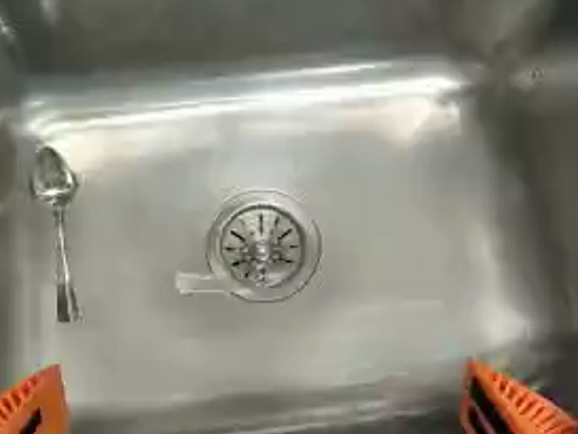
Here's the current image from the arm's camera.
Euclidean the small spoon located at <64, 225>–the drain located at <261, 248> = 194 mm
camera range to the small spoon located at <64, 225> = 485 mm
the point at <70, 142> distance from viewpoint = 504 mm
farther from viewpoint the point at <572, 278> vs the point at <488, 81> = the point at <488, 81>
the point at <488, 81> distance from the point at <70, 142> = 425 mm
